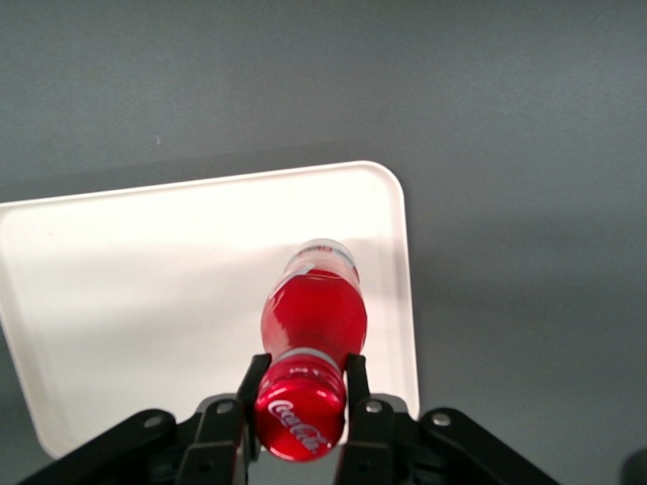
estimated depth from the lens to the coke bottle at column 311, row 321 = 16.2 cm
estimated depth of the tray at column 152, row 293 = 36.0 cm
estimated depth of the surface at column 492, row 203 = 34.0 cm
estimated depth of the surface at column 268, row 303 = 18.8 cm
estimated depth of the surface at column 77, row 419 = 39.1 cm
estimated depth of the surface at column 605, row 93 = 31.9 cm
